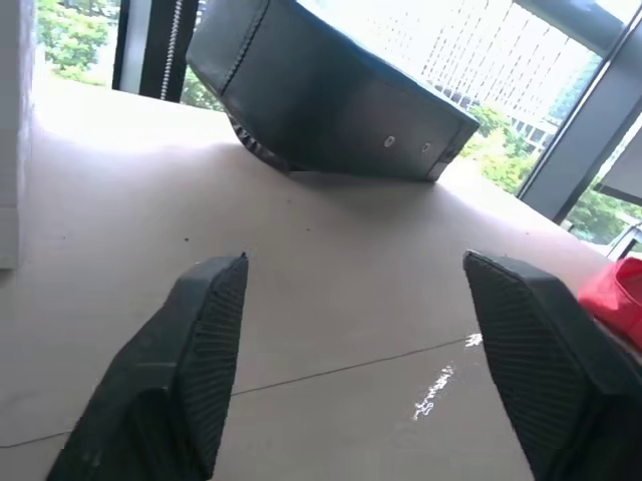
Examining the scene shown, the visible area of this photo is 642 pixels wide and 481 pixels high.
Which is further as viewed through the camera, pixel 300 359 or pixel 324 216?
pixel 324 216

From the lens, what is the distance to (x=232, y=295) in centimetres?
8.9

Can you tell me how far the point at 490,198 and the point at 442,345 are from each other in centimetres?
52.6

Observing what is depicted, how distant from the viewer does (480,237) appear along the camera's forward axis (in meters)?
0.49

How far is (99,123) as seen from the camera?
1.203 ft

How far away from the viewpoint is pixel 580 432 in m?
0.06

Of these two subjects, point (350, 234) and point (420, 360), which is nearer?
point (420, 360)

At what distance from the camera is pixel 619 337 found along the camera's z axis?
377 millimetres

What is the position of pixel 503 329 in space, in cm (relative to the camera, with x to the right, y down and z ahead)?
(3.8, 1.8, 8.3)

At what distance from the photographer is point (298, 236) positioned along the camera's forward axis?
12.34 inches

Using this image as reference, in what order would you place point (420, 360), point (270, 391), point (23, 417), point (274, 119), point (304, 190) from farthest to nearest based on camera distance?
point (304, 190), point (274, 119), point (420, 360), point (270, 391), point (23, 417)

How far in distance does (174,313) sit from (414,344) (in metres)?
0.20

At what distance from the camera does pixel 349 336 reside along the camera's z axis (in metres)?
0.23

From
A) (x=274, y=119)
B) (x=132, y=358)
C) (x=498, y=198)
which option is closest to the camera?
(x=132, y=358)

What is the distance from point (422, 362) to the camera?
231 millimetres

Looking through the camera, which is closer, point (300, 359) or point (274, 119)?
point (300, 359)

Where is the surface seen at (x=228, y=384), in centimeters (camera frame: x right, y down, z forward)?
(-2.0, 3.0, 8.3)

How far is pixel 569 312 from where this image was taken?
6.7 cm

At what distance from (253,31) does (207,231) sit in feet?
0.52

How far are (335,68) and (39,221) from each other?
0.22m

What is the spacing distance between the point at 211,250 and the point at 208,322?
0.19m

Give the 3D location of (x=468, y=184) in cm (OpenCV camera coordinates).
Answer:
(27.7, -10.9, 74.7)

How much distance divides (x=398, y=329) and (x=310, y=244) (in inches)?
3.86
